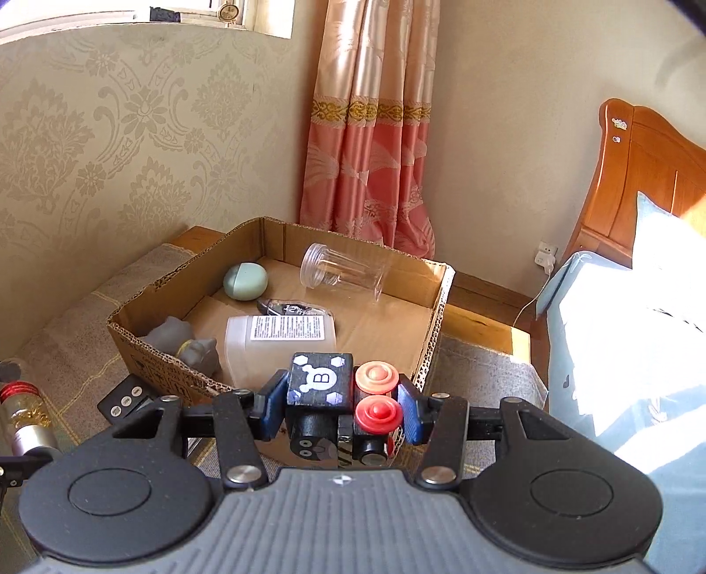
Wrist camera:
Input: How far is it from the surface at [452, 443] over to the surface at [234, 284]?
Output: about 33.1 centimeters
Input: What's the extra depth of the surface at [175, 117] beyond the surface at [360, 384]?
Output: about 28.0 centimeters
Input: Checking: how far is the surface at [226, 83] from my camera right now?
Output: about 47.1 centimeters
